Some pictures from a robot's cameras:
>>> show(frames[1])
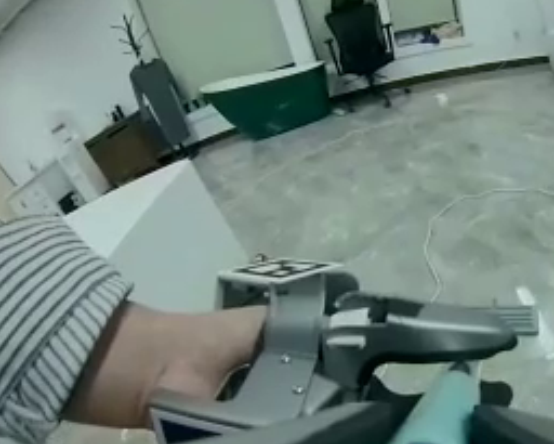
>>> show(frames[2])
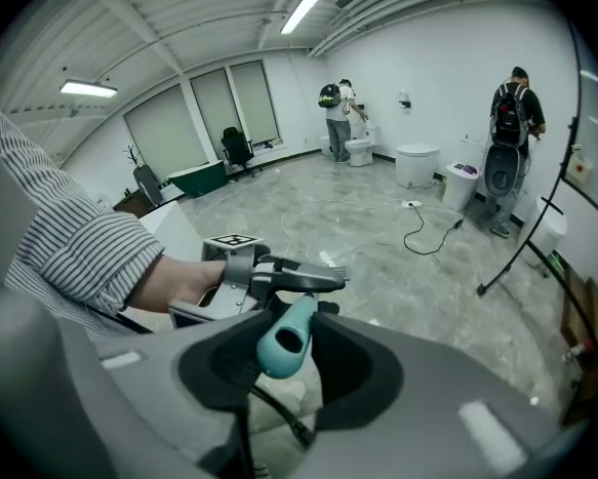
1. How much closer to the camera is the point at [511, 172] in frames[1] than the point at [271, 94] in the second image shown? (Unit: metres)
1.46
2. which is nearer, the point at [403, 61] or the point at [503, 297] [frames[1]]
point at [503, 297]
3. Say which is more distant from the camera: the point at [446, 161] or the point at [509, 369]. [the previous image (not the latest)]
point at [446, 161]
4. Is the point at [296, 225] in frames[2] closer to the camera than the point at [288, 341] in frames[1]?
no
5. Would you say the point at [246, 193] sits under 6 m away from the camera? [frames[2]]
yes
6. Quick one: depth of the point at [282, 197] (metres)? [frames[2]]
2.09
